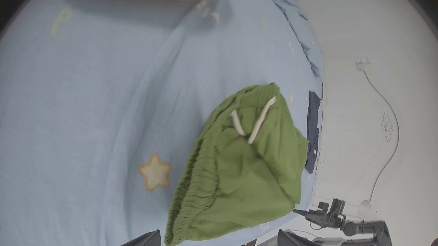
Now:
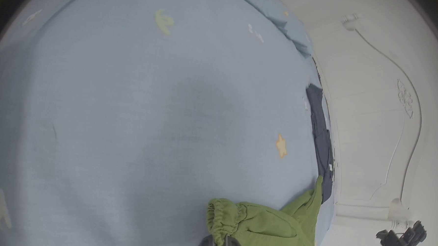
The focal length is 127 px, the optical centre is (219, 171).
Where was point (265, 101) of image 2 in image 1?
[288, 75]
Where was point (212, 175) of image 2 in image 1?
[271, 78]
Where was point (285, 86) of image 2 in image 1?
[297, 78]
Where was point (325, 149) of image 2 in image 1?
[313, 134]
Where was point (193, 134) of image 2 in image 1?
[269, 64]
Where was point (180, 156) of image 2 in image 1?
[266, 65]
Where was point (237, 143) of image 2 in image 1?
[278, 78]
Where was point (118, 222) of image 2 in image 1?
[251, 63]
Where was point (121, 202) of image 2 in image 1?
[253, 60]
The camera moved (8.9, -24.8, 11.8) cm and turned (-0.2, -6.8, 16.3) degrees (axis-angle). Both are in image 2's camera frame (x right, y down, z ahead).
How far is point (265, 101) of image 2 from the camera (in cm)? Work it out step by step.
Match in image 1: (288, 75)
Lens distortion: too large to triangulate
Depth ≈ 16.6 cm
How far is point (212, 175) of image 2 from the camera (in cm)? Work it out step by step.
Match in image 1: (271, 78)
Lens distortion: too large to triangulate
Depth ≈ 11.1 cm
